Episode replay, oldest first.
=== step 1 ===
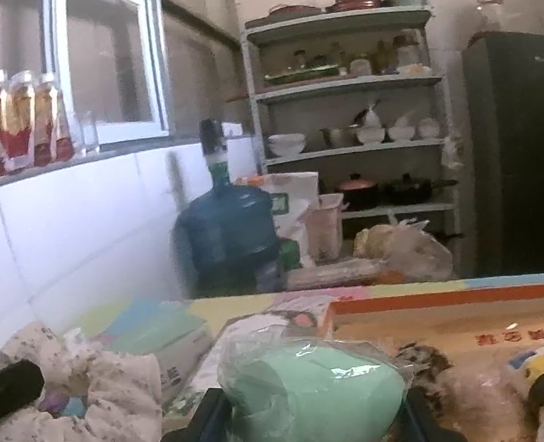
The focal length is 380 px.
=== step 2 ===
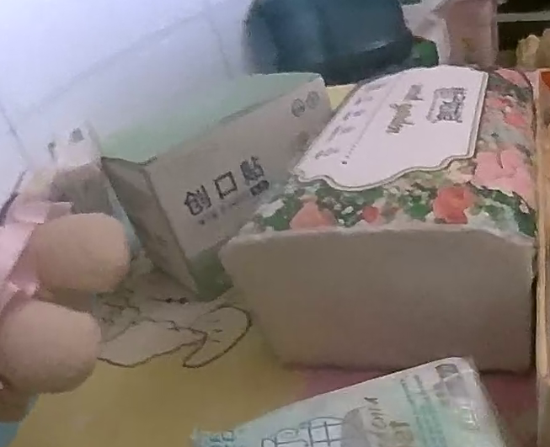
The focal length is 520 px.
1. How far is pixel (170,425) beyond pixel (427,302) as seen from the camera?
3.6 centimeters
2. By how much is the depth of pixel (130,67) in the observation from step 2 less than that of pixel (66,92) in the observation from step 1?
10.9 centimeters
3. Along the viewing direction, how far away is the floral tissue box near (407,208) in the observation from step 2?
12.5 centimeters
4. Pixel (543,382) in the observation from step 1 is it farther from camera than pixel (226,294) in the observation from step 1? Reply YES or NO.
NO
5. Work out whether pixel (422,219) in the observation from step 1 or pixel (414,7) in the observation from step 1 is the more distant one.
Pixel (422,219) in the observation from step 1
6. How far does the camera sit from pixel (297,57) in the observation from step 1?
214.3 centimeters
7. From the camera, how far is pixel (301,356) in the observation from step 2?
16.5 centimeters
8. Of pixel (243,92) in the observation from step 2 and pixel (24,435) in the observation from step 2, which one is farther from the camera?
Pixel (243,92) in the observation from step 2
